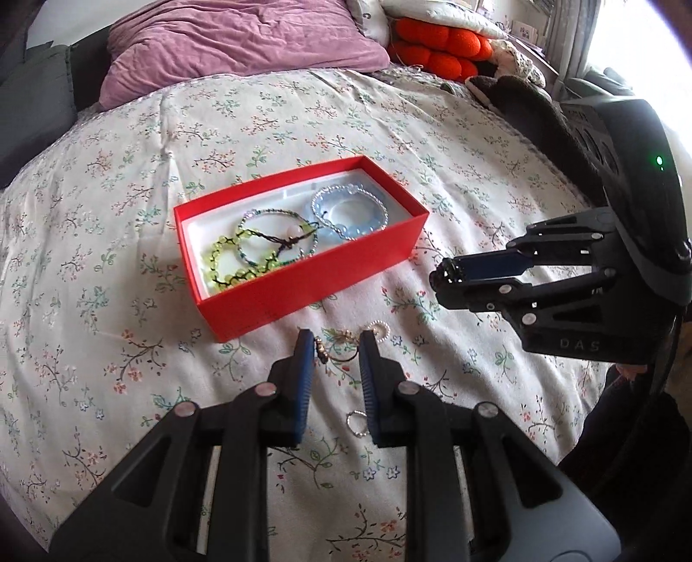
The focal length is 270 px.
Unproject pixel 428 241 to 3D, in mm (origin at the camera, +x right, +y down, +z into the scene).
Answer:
(93, -30, 250)

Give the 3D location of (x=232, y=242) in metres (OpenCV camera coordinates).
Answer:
(-0.074, -0.021, 0.181)

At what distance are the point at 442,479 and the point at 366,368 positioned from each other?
0.176 feet

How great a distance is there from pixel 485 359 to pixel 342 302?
0.128 meters

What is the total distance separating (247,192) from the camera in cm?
20.0

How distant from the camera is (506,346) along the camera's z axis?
7.48 inches

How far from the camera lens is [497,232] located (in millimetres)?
278

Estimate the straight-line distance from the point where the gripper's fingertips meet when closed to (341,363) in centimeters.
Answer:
5.6

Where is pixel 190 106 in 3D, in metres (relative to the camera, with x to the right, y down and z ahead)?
(-0.238, -0.275, 0.329)

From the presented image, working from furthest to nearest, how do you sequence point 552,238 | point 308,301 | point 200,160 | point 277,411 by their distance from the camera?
point 200,160 > point 308,301 > point 552,238 > point 277,411

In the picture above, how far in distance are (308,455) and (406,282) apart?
15.8 cm

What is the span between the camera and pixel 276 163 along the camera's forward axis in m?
0.303

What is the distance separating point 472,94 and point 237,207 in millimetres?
672

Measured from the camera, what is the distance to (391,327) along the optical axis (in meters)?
0.203

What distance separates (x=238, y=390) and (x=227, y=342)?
0.037 m

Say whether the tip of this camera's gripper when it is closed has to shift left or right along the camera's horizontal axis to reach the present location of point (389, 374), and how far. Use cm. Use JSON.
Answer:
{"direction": "right", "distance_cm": 2.0}

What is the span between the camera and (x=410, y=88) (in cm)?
54.2

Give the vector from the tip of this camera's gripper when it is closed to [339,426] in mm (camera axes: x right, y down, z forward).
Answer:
(4, 64, 19)

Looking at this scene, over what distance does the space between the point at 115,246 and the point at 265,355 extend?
0.194 meters

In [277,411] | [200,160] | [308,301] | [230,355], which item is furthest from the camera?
[200,160]

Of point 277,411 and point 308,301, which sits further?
point 308,301

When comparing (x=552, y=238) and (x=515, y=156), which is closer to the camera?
(x=552, y=238)

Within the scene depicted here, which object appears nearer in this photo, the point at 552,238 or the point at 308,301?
the point at 552,238

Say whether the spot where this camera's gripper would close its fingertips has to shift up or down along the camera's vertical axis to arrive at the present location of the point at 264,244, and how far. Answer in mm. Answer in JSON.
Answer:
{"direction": "up", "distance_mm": 55}

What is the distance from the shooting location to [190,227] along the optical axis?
179mm

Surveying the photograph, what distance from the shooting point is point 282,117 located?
0.366 meters

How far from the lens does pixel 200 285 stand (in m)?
0.152
